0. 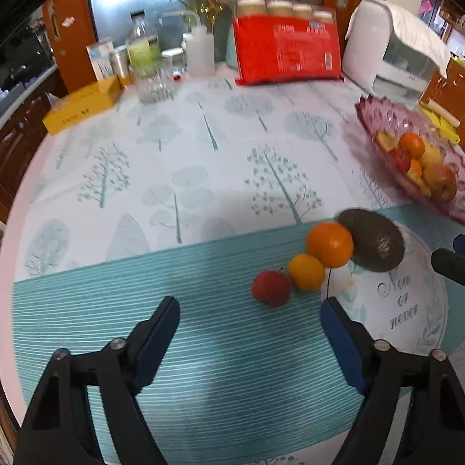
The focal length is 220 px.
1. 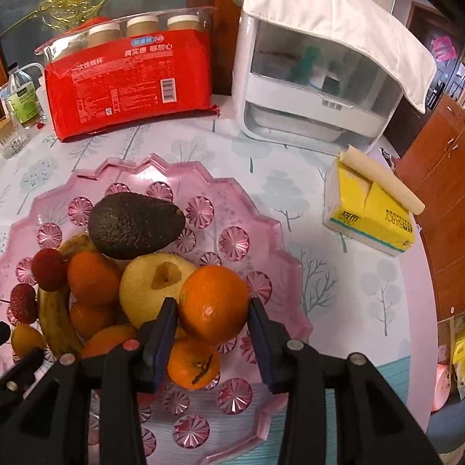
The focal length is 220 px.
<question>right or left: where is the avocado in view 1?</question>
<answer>left</answer>
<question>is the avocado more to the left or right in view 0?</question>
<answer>right</answer>
